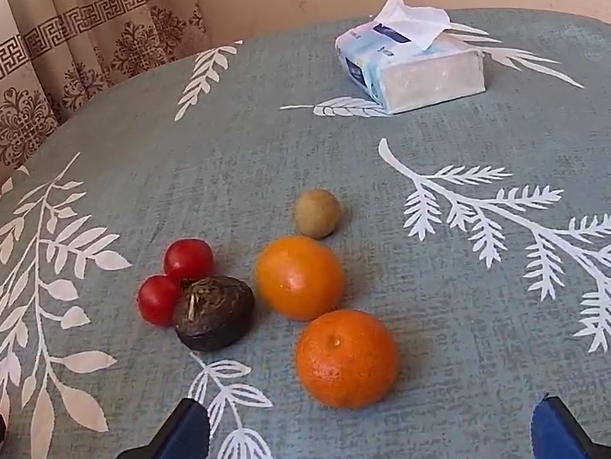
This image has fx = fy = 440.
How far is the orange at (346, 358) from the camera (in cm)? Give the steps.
Real size ≈ 3.8 cm
Edges: (296, 358), (398, 358)
Apparent size = 398 - 296 = 102 px
Depth = focal length · real size / apparent size = 440 · 3.8 / 102 = 16.4 cm
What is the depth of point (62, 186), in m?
0.360
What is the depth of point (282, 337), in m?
0.202
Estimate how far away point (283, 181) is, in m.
0.291
